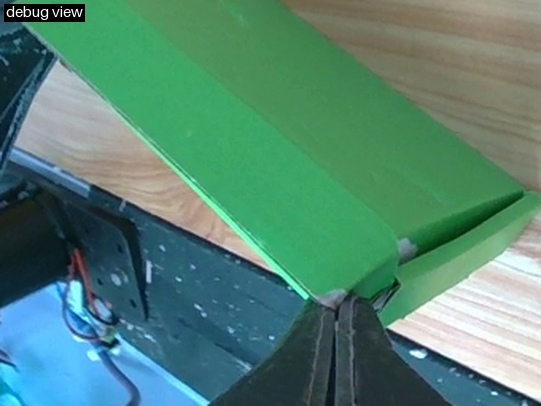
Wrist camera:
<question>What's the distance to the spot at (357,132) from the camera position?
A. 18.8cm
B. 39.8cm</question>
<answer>A</answer>
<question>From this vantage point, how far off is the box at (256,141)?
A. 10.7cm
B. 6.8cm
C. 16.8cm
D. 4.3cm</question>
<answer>C</answer>
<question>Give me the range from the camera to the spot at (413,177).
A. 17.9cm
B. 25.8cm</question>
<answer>A</answer>
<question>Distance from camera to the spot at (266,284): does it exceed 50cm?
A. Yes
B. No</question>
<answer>B</answer>
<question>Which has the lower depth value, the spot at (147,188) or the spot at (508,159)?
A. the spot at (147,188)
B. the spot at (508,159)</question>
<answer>B</answer>
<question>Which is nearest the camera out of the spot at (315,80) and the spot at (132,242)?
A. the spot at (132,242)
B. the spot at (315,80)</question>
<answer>B</answer>
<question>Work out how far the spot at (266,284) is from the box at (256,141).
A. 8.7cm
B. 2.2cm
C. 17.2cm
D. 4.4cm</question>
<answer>C</answer>
